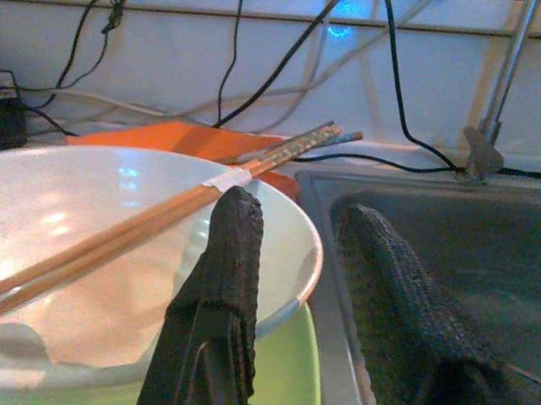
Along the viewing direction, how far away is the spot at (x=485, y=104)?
0.500 m
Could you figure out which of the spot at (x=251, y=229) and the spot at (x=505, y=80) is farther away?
The spot at (x=505, y=80)
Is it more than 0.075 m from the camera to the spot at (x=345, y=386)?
Yes
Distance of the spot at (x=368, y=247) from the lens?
0.079 m
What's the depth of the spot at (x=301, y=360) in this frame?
0.155 m
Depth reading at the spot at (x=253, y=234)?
0.086 m
